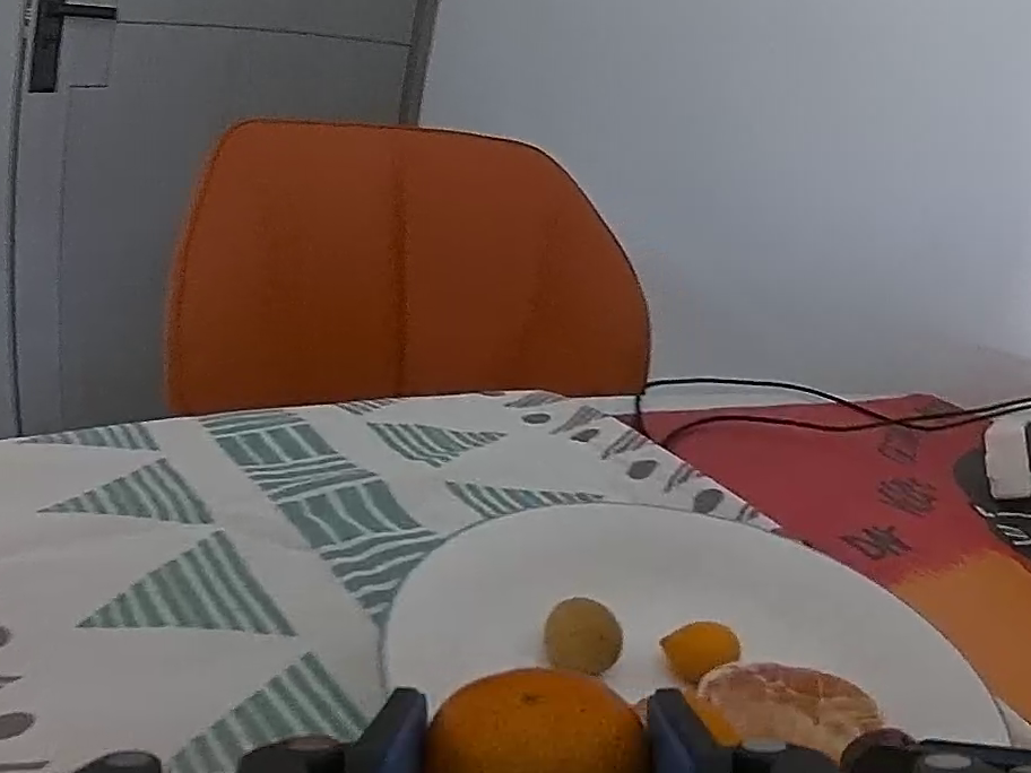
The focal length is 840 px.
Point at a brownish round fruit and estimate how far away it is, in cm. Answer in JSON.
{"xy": [585, 639], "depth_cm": 28.2}
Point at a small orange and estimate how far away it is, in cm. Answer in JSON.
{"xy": [698, 649], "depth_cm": 29.1}
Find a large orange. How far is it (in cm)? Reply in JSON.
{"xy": [535, 755], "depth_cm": 12.2}
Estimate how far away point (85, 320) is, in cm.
139.4
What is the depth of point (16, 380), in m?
1.357
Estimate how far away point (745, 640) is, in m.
0.314
